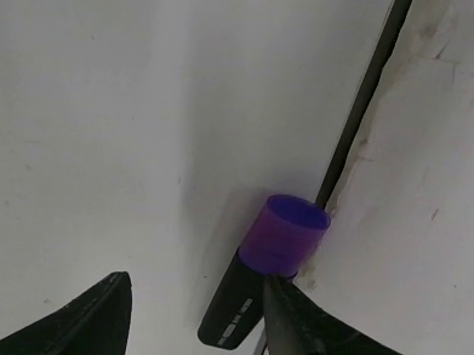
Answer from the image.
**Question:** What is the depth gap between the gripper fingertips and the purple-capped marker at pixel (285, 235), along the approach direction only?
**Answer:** 2.8 centimetres.

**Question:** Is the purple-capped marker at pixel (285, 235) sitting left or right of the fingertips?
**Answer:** Right.

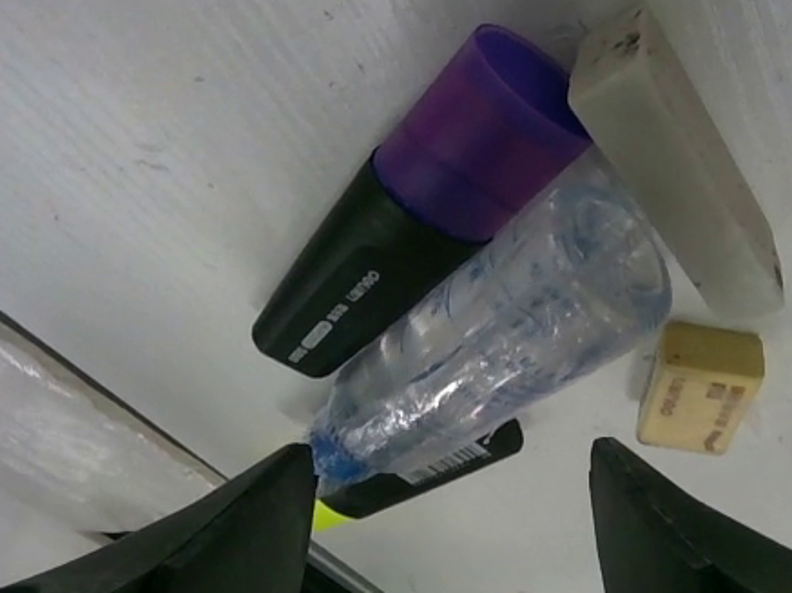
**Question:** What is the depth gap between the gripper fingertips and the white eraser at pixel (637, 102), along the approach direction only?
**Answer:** 1.2 centimetres.

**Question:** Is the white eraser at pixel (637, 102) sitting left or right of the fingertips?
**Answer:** Right.

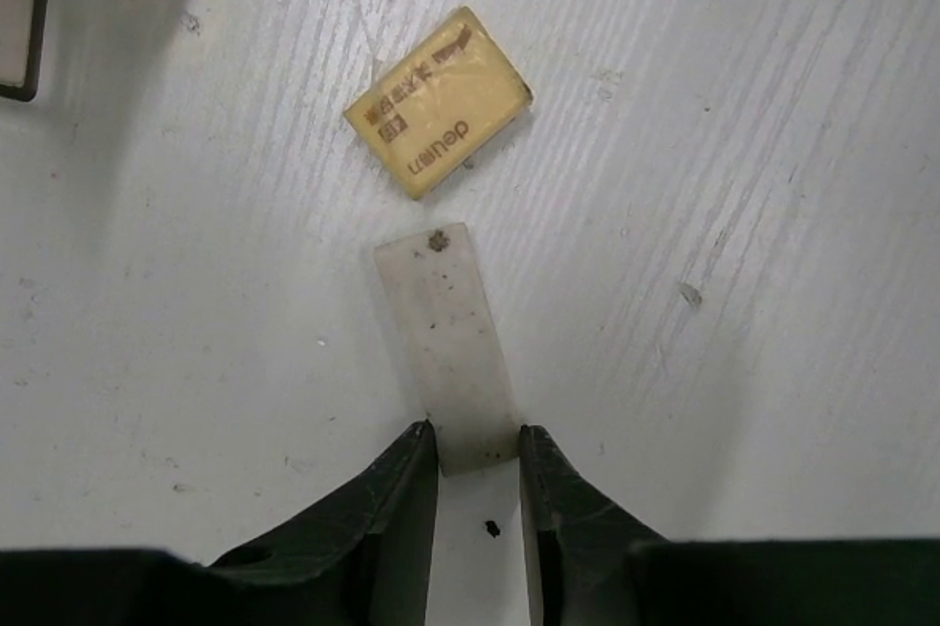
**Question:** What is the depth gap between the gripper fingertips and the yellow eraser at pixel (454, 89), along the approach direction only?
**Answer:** 3.8 centimetres.

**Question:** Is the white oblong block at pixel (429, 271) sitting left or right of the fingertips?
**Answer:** Left.

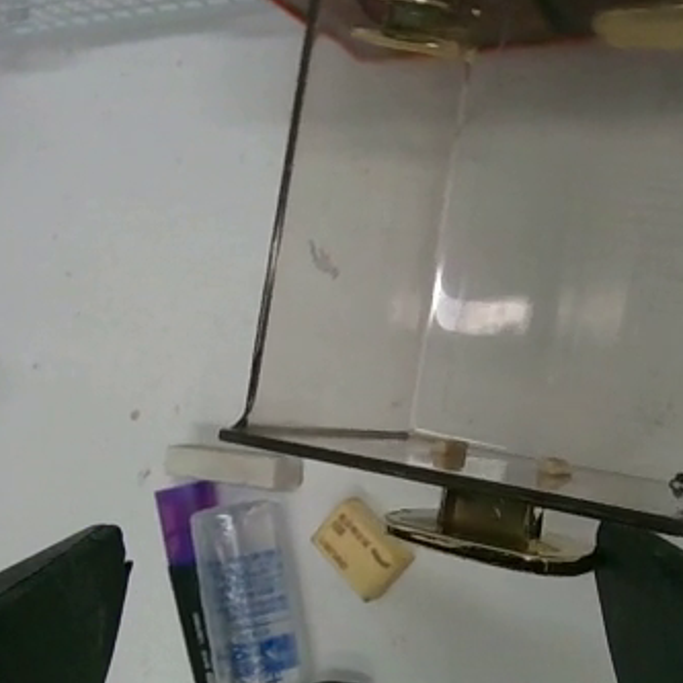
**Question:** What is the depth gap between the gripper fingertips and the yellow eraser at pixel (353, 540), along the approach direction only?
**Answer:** 7.8 centimetres.

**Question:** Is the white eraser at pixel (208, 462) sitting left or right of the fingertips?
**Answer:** Left.

